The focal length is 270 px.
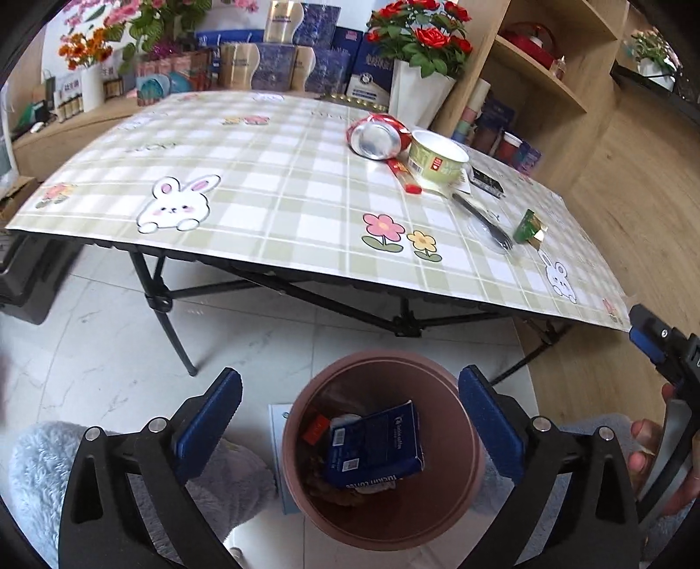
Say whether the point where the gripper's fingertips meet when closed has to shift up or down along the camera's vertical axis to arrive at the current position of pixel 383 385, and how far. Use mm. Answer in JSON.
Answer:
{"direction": "down", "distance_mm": 112}

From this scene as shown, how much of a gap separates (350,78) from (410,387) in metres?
0.925

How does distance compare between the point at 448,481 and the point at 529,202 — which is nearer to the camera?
the point at 448,481

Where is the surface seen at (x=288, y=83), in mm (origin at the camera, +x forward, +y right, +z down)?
(650, -188, -654)

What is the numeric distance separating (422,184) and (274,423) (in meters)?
0.507

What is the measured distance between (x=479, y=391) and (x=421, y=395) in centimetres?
32.6

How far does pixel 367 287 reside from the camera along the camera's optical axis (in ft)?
0.674

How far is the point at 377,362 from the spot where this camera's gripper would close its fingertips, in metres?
0.229

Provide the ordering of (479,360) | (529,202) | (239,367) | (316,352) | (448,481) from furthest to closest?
(479,360) > (316,352) > (239,367) > (529,202) > (448,481)

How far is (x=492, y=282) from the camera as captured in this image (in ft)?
0.804

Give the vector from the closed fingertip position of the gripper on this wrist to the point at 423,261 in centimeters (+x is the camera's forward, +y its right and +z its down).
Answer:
(10.3, 6.8, -6.1)

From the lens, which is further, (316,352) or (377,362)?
(316,352)

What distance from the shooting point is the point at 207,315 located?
0.669 m

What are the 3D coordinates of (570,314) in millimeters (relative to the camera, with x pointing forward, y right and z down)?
(258, 286, 31)

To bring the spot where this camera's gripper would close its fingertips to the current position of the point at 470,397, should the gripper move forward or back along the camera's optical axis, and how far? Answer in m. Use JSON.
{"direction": "back", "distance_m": 0.035}

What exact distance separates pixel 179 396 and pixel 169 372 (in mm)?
68

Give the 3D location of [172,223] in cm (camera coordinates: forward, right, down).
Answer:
(18.8, -14.9, -5.8)

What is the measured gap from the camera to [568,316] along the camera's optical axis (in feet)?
0.834

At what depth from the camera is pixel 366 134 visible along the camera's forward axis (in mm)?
315

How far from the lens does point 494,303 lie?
0.225m

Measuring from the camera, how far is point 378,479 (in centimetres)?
30.7

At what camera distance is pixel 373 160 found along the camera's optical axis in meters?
0.346

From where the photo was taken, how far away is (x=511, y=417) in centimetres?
6.8

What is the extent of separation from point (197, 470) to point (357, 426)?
0.399m

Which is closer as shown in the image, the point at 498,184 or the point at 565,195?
the point at 498,184

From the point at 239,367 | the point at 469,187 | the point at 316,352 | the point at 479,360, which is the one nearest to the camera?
the point at 469,187

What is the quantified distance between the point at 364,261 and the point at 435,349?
0.650 m
